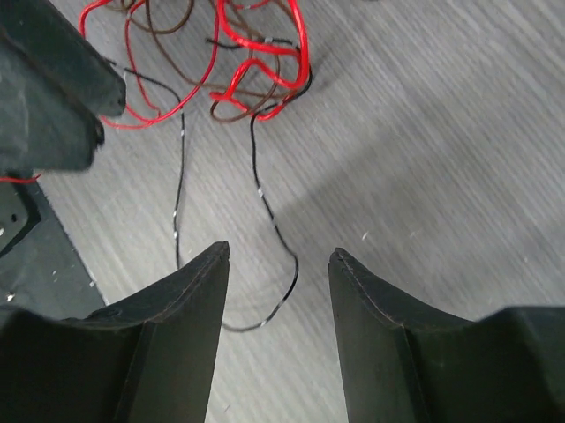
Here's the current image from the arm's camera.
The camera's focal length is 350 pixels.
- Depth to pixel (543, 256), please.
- About 0.14 meters.
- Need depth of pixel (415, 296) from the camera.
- Looks like 0.16 meters.
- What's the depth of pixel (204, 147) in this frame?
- It's roughly 0.19 meters from the lens.
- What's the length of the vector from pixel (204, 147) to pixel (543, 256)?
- They're about 0.17 meters apart.
